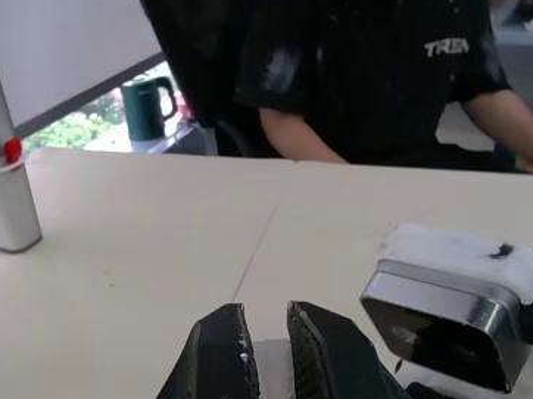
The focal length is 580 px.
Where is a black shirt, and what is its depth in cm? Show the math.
Position in the image: (361, 52)
Endpoints: (259, 12), (502, 89)
Apparent size = √((502 − 259)² + (89 − 12)²) = 255 px
Actual size ≈ 43.3 cm
Distance from the camera = focal length × actual size / apparent size = 580 × 43.3 / 255 = 98.5 cm
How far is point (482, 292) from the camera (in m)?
0.154
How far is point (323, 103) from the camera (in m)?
0.961
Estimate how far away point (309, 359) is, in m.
0.081
